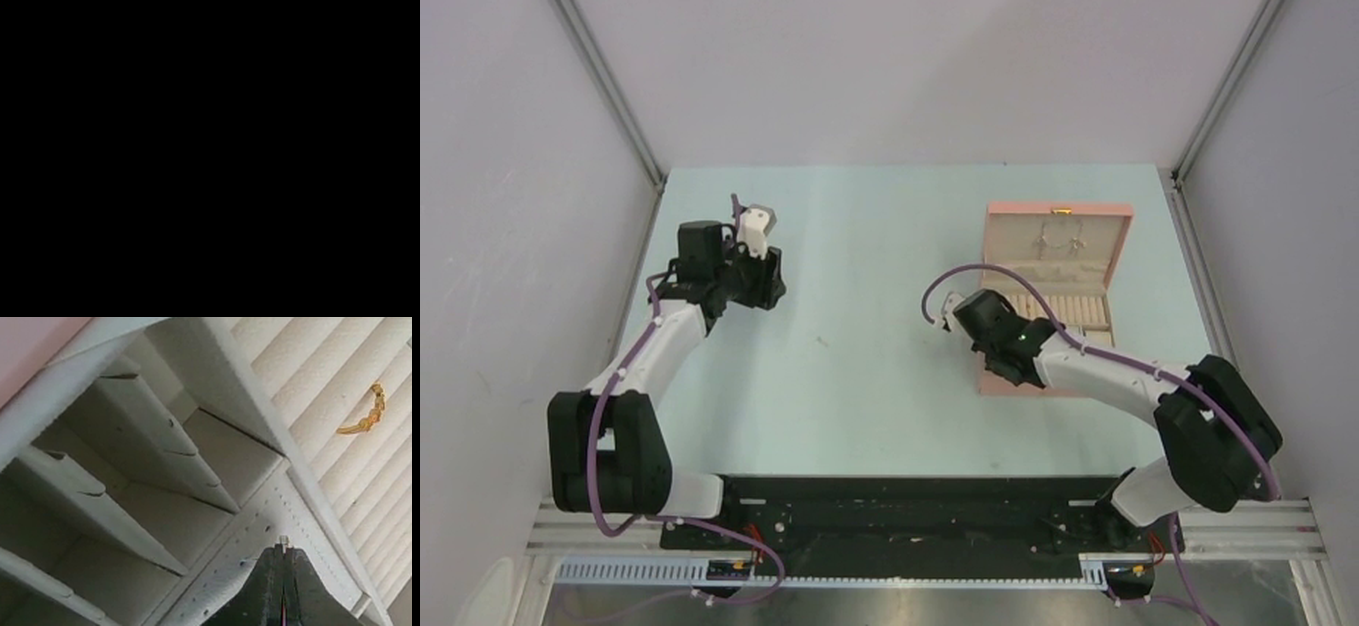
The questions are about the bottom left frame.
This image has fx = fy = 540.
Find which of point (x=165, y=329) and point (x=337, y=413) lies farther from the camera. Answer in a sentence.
Seen from the camera, of point (x=165, y=329) and point (x=337, y=413) the further one is point (x=337, y=413).
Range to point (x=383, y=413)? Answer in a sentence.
Looking through the camera, point (x=383, y=413) is about 6.9 inches away.
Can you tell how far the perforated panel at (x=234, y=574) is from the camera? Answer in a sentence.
Measured from the camera, the perforated panel at (x=234, y=574) is 5.8 inches away.
